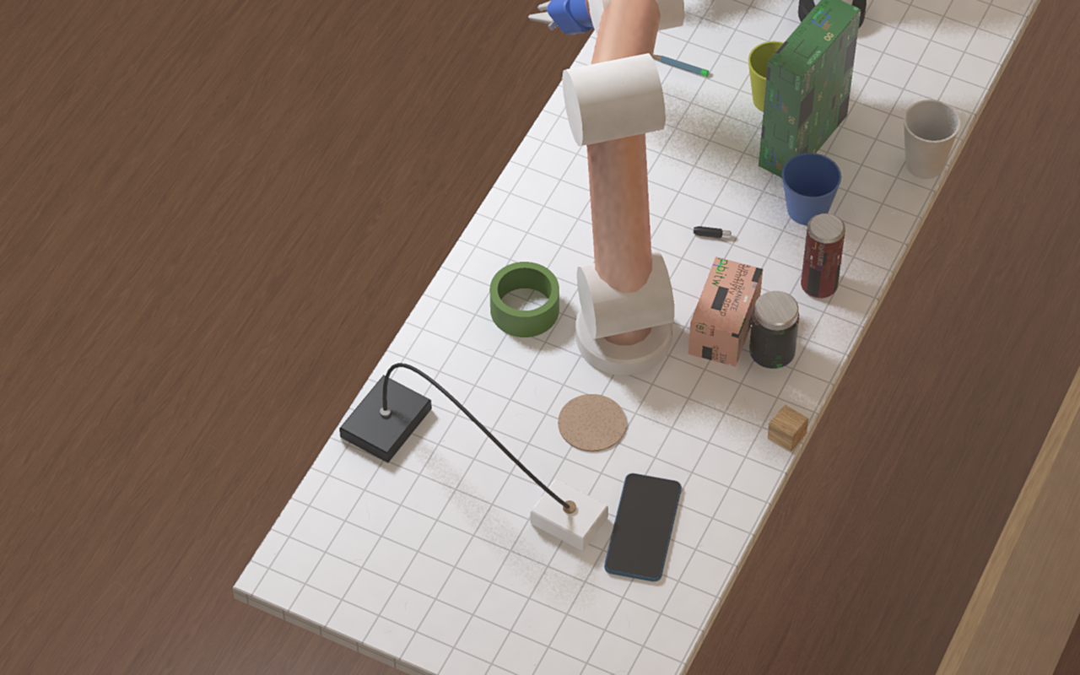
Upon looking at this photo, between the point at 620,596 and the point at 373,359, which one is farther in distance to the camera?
the point at 373,359

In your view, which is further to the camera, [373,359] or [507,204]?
[373,359]

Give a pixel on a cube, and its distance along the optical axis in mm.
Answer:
(787, 428), 3835 mm

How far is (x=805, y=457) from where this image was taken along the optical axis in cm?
499.4

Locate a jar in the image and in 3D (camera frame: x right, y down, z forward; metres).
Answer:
(774, 330), at (0.319, -0.010, 3.870)

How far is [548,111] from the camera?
13.860 feet

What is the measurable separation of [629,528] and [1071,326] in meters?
1.649

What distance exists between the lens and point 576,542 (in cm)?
375.5

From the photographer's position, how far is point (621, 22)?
147.85 inches

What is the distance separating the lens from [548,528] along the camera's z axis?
3.771 meters

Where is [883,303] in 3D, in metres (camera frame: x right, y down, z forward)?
(0.630, -0.063, 5.197)

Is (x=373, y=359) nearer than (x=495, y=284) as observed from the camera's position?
No

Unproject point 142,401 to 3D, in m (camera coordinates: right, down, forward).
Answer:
(-0.711, 0.114, 5.070)

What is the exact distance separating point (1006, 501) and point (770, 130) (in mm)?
1141

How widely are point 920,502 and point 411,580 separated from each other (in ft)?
4.788

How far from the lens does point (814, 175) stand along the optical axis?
13.449 ft

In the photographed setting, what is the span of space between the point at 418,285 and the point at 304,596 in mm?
1565

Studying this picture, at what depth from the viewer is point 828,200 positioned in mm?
4043

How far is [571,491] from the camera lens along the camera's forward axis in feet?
12.409
